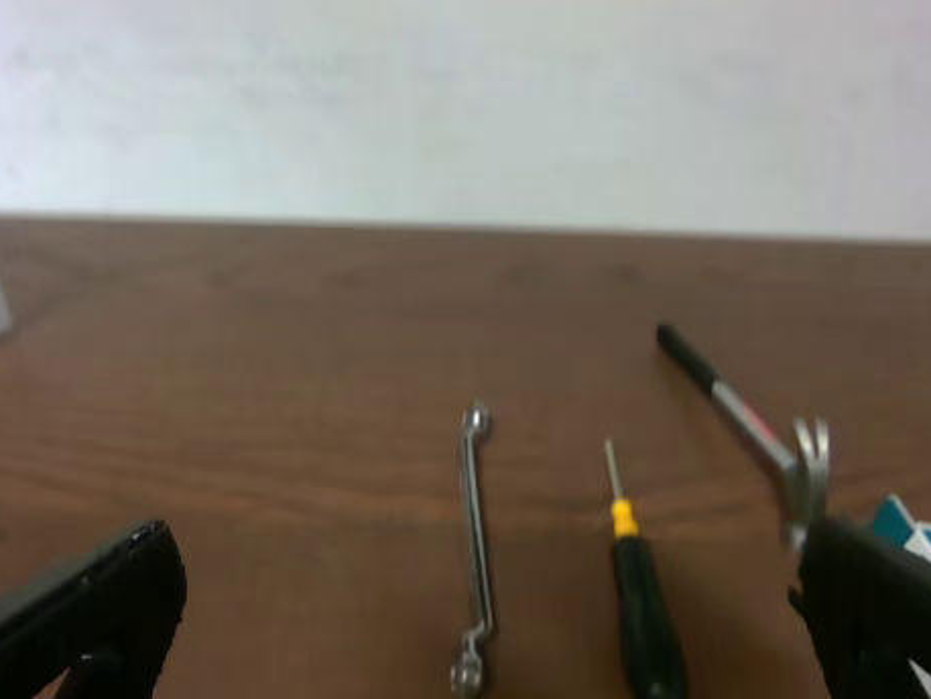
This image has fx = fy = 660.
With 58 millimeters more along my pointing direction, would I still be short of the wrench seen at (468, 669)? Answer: Yes
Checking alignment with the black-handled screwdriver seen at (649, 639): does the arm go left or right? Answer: Right
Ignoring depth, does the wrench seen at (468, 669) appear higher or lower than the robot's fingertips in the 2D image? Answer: Lower
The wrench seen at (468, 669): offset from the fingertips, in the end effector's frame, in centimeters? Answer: Left 0.4 centimeters / down 15.7 centimeters / forward 10.7 centimeters
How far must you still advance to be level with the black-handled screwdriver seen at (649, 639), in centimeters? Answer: 11.1 centimeters
